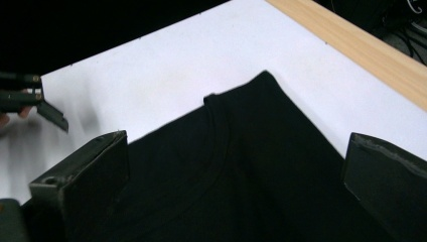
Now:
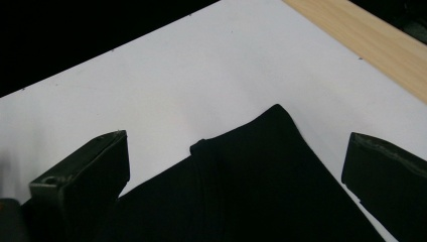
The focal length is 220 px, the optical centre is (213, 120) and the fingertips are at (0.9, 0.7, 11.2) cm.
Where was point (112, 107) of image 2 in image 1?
[143, 76]
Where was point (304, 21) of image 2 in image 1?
[286, 18]
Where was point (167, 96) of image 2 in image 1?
[185, 68]
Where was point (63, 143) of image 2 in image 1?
[107, 100]
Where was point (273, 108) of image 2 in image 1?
[262, 73]
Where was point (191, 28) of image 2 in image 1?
[201, 23]
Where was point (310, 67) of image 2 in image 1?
[290, 48]
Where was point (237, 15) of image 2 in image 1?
[236, 14]
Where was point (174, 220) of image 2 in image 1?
[192, 145]
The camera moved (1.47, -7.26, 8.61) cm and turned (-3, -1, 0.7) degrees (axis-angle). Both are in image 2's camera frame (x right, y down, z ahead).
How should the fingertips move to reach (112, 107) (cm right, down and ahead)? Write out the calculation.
Match in image 1: (143, 76)
Lens distortion: small
Corrected for the turn = (143, 76) rotated by (3, 1, -0.7) degrees = (146, 65)
Parallax in y = 65 - 107 = -42 px
Pixels from centre = 65 - 120 = -55 px
Depth = (focal length * move down - pixels from centre * move ahead) / parallax = (220 * (-7.26) - (-55) * 8.61) / (-42) = (-1597.2 - (-473.55)) / (-42) = -1123.65 / (-42) = 26.8 cm
Right of the camera = (x - centre x) * depth / focal length = (112 - 213) * 26.8 / 220 = -12.3 cm
Down from the camera = (y - centre y) * depth / focal length = (107 - 120) * 26.8 / 220 = -1.6 cm
Offset = (right, down, depth) - fingertips = (-12.3, -1.6, 26.8) - (0.9, 0.7, 11.2) = (-13.2, -2.3, 15.6) cm
Would closing now pinch that exact spot? no
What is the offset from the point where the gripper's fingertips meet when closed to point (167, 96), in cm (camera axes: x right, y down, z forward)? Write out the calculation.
Match in image 1: (185, 68)
Lens distortion: small
Corrected for the turn = (185, 68) rotated by (3, 1, -0.7) degrees = (188, 56)
Parallax in y = 56 - 96 = -40 px
Pixels from centre = 56 - 120 = -64 px
Depth = (focal length * move down - pixels from centre * move ahead) / parallax = (220 * (-7.26) - (-64) * 8.61) / (-40) = (-1597.2 - (-551.04)) / (-40) = -1046.16 / (-40) = 26.2 cm
Right of the camera = (x - centre x) * depth / focal length = (167 - 213) * 26.2 / 220 = -5.5 cm
Down from the camera = (y - centre y) * depth / focal length = (96 - 120) * 26.2 / 220 = -2.9 cm
Offset = (right, down, depth) - fingertips = (-5.5, -2.9, 26.2) - (0.9, 0.7, 11.2) = (-6.4, -3.6, 15.0) cm
Would closing now pinch that exact spot? no
